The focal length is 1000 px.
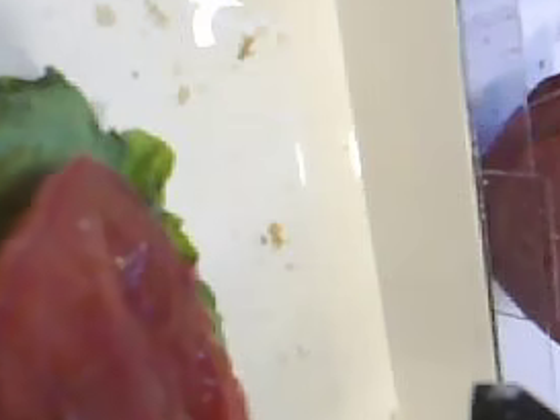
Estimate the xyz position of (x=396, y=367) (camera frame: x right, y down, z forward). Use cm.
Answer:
(2.9, 3.9, 24.7)

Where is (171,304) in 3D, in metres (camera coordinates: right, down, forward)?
(-0.015, 0.013, 0.134)

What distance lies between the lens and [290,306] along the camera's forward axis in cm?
21.4

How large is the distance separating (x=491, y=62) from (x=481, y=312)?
5.7cm

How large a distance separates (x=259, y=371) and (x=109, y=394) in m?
0.10

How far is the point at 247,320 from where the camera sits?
20.4cm

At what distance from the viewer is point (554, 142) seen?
23.4cm

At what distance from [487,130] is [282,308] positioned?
6.1 centimetres

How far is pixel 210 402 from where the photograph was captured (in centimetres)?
13.7

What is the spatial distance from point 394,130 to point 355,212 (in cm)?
2.1

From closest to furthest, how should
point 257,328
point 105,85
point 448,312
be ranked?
point 105,85
point 257,328
point 448,312

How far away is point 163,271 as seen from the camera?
0.438 feet

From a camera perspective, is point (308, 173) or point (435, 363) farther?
point (435, 363)

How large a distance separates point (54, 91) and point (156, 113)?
0.03m

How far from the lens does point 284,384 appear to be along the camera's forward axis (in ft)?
0.71

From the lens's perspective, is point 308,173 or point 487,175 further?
point 487,175

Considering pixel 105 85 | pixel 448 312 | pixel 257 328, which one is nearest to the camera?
pixel 105 85

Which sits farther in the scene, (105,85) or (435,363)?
(435,363)

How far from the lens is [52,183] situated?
0.12 metres

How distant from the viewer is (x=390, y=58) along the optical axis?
0.22 m

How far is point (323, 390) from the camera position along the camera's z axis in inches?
8.92

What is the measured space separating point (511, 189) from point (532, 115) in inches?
0.72

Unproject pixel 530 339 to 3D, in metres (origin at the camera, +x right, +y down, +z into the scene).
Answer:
(0.062, 0.032, 0.253)
